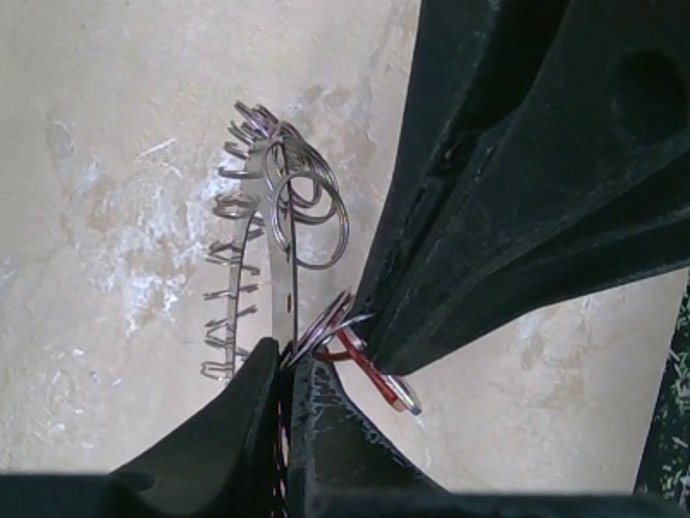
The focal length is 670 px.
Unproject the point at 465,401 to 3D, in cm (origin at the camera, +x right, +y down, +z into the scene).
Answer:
(6.1, 7.2, 34.3)

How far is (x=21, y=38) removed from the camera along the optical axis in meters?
0.34

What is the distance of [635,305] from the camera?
341 millimetres

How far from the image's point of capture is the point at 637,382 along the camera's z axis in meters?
0.34

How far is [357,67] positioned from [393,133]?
0.126ft

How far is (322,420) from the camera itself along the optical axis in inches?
3.75

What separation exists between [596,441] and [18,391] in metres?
0.30

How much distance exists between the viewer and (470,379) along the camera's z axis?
1.124 ft

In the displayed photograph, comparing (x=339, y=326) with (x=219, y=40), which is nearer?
(x=339, y=326)

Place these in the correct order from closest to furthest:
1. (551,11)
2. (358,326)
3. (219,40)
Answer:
(551,11)
(358,326)
(219,40)

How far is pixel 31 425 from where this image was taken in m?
0.35

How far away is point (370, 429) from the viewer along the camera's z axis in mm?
93

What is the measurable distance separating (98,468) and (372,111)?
0.766ft

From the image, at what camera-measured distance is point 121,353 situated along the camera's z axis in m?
0.35

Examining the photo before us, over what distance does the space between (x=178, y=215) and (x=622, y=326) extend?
9.18 inches

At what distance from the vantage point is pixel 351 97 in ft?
1.12

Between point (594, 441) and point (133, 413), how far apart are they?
23.7cm

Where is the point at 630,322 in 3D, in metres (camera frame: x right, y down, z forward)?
(0.144, 0.032, 0.341)

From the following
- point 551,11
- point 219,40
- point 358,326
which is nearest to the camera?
point 551,11

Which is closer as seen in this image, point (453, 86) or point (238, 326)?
point (453, 86)

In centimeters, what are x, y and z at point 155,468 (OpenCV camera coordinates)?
(-2.2, 2.4, 7.7)

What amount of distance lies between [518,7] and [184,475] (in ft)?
0.20

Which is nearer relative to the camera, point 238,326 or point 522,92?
point 522,92
